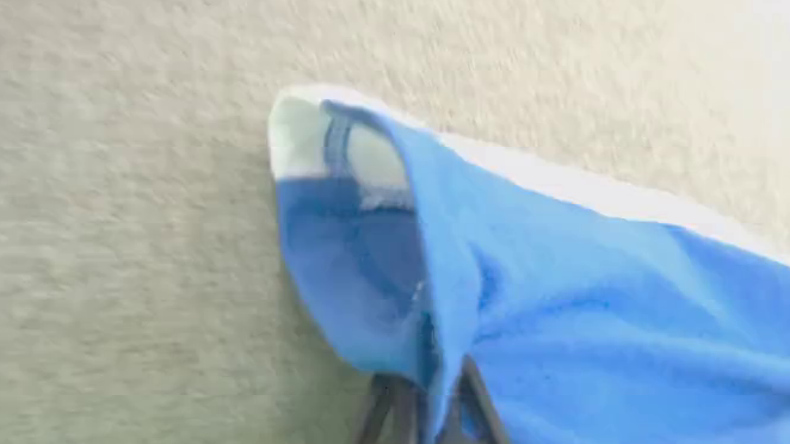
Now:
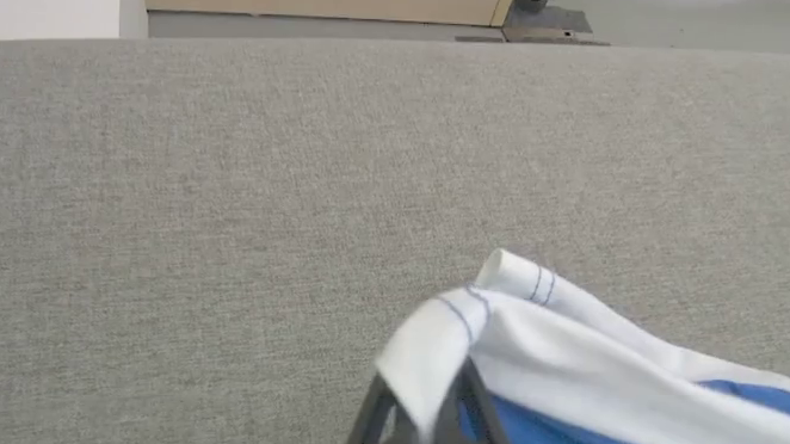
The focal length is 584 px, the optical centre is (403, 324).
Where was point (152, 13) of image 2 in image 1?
out of view
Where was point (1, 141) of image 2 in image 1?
out of view
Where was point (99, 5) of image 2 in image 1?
out of view
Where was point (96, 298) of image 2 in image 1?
out of view
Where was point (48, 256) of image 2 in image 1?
out of view
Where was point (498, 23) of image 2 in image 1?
out of view
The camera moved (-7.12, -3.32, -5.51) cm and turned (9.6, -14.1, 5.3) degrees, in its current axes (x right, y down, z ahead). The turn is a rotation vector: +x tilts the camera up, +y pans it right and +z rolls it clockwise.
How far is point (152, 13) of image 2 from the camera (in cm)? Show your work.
In image 1: out of view, so can't triangulate
Estimated depth ≈ 71.9 cm
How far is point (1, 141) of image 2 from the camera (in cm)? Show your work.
In image 1: out of view, so can't triangulate
Estimated depth ≈ 20.0 cm
